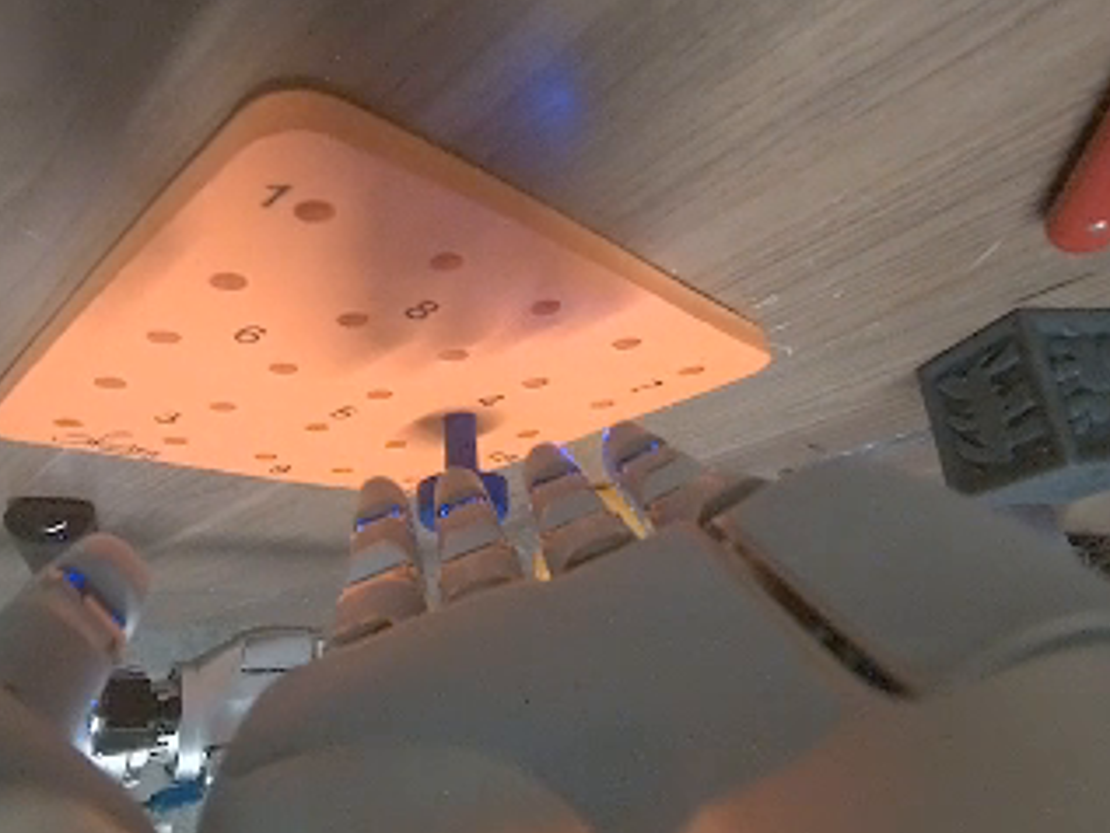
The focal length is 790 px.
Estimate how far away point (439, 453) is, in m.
0.344
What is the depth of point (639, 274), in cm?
22.1
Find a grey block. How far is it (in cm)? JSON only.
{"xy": [1055, 411], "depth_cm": 26.1}
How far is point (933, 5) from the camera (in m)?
0.148
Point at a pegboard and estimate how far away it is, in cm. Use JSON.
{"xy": [341, 295], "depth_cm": 21.5}
